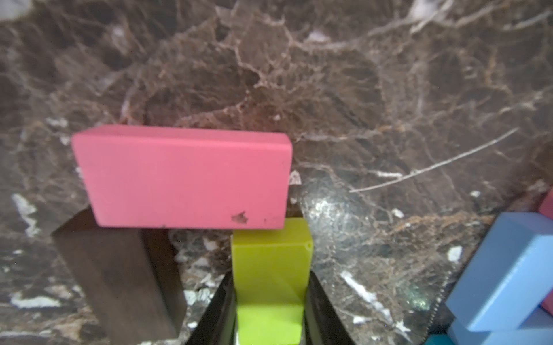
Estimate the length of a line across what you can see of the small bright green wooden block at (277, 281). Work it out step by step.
Real size ≈ 2.9 cm
Opposite edges: (234, 281), (308, 281)
Size in the image = 308 − 234 = 74 px
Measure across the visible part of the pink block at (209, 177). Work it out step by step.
Real size ≈ 5.6 cm
Opposite edges: (82, 175), (288, 179)
Size in the image = √((288 − 82)² + (179 − 175)²) = 206 px
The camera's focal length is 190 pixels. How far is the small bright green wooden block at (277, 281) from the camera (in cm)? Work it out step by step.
Distance = focal length × real size / size in the image = 190 × 2.9 / 74 = 7.4 cm
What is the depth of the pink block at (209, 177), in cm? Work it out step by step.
Distance = focal length × real size / size in the image = 190 × 5.6 / 206 = 5.2 cm
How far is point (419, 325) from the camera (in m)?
0.116
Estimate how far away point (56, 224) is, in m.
0.076
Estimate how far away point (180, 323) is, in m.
0.089
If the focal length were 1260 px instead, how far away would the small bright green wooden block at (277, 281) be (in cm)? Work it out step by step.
Distance = focal length × real size / size in the image = 1260 × 2.9 / 74 = 49.4 cm
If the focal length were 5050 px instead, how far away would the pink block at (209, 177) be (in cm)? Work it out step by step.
Distance = focal length × real size / size in the image = 5050 × 5.6 / 206 = 137.3 cm
